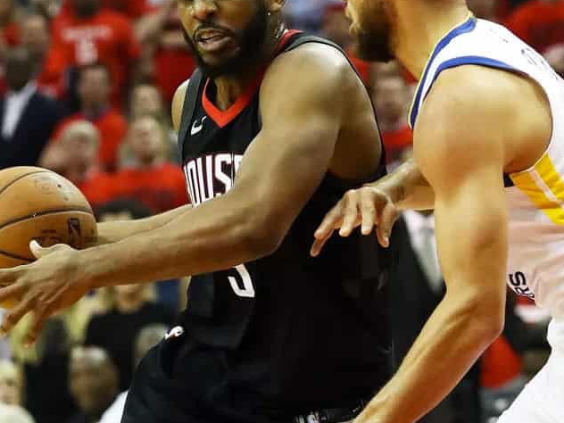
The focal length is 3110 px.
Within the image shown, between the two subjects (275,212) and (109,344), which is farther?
(109,344)

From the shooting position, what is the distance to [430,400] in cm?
653

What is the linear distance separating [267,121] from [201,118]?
621mm

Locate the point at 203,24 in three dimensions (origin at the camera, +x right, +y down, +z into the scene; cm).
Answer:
(-21, -49, 812)

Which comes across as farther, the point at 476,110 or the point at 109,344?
the point at 109,344

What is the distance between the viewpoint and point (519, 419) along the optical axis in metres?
7.47

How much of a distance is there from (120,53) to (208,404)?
1571cm

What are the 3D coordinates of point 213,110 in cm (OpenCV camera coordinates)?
(-18, -27, 843)

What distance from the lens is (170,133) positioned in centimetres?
2075

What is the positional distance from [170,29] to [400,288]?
9864mm

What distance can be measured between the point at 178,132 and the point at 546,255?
76.7 inches

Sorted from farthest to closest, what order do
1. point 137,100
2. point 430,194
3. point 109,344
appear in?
point 137,100
point 109,344
point 430,194

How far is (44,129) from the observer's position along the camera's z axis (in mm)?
22609

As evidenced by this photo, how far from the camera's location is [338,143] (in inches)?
320

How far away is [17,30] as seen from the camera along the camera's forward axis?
1028 inches

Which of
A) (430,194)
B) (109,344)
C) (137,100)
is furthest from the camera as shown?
(137,100)

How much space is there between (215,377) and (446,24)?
4.33ft

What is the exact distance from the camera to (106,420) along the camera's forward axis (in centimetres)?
1383

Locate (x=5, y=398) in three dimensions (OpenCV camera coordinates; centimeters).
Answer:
(-138, 93, 1554)

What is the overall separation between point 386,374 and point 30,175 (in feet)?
3.86

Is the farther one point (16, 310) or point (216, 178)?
point (216, 178)

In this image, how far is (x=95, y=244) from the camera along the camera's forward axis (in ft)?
26.4

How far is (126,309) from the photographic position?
15.5m
